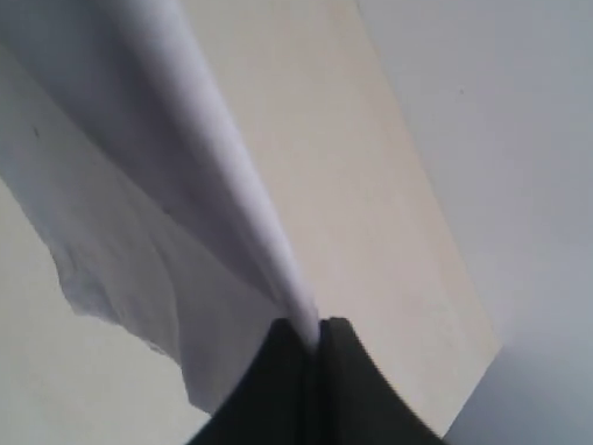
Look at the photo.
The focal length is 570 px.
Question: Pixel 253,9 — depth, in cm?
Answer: That's 50.1 cm.

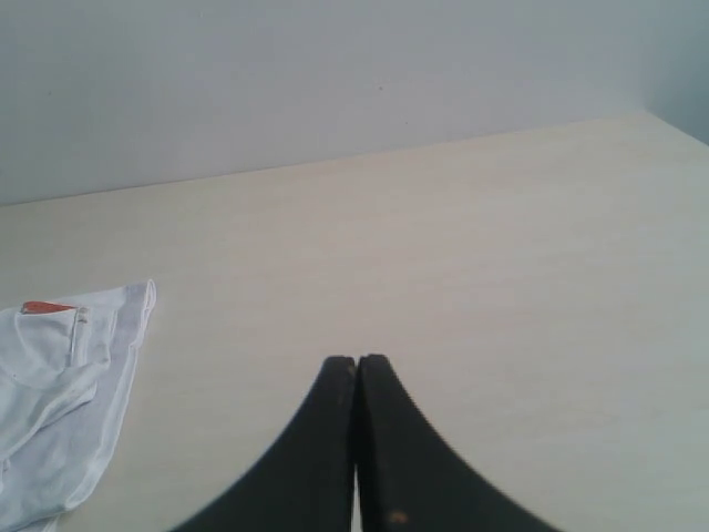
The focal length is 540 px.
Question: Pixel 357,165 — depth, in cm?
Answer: That's 63.6 cm.

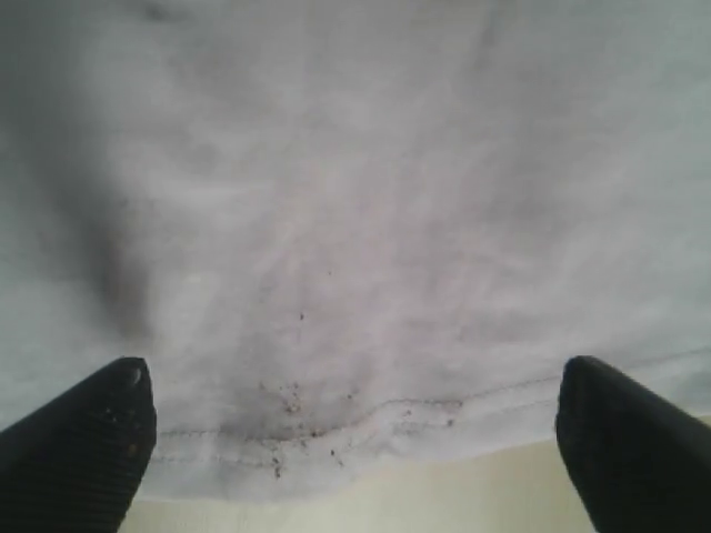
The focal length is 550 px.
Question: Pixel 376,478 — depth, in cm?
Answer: That's 16.3 cm.

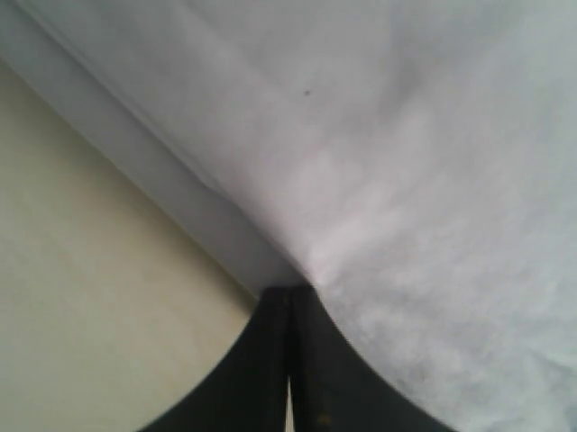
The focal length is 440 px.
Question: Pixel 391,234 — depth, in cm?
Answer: That's 13.4 cm.

